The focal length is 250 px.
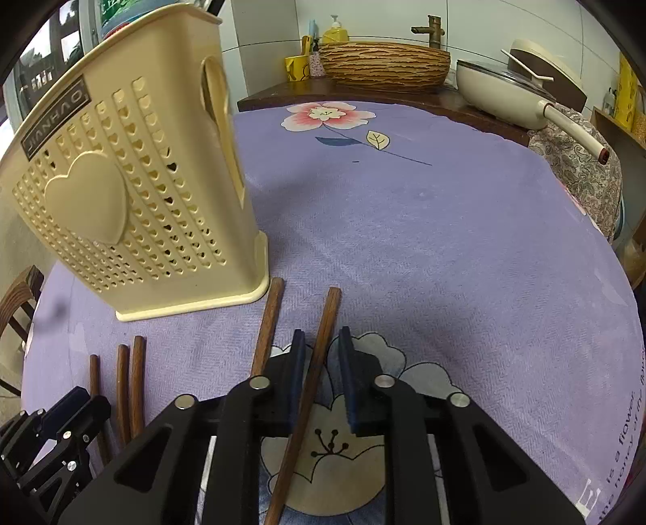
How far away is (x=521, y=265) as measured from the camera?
0.462 ft

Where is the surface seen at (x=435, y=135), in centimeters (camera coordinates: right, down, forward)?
(15.9, -19.2, 28.4)

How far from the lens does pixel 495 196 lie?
0.191 m

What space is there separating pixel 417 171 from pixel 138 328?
0.930 feet

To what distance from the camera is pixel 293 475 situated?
86 millimetres

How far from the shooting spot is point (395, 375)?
114 mm

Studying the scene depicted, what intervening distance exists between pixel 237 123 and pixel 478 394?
47.3 cm

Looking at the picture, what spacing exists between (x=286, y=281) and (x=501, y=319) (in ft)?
0.456

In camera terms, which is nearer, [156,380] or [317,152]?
[156,380]

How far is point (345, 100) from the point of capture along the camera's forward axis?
1.588ft

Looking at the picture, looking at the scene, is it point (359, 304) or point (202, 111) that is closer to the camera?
point (202, 111)

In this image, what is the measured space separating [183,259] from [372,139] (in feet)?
0.883

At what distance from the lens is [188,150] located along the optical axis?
70 mm

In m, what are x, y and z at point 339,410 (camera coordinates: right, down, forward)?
(0.008, 0.067, 0.107)

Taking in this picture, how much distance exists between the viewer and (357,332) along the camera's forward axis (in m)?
0.131

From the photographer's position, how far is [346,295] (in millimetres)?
146

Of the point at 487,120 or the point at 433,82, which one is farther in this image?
the point at 433,82

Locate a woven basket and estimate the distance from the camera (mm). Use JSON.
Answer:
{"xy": [384, 63], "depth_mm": 411}

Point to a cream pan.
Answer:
[521, 97]
